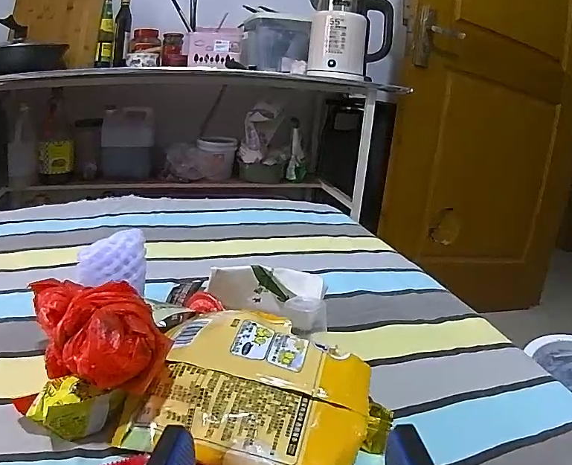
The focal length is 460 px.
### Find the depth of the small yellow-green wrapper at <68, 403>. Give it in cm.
approx. 19.3 centimeters

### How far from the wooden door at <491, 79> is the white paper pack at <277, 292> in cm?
approx. 127.5 centimeters

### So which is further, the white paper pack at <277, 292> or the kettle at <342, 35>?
the kettle

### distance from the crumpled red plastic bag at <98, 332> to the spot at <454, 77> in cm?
approx. 130.9 centimeters

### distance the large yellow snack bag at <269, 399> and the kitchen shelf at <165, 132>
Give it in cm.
approx. 133.8 centimeters

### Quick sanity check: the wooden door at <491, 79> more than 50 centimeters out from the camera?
yes

